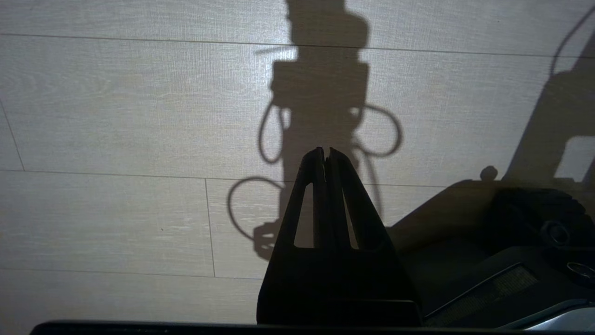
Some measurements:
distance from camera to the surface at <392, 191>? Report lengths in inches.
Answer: 18.9 in
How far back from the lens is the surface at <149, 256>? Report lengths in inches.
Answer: 21.0 in
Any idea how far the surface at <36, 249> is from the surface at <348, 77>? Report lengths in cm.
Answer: 61.3 cm
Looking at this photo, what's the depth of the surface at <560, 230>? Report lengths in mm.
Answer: 316 mm
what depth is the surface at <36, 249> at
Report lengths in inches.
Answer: 21.0 in
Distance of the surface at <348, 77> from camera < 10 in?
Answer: no
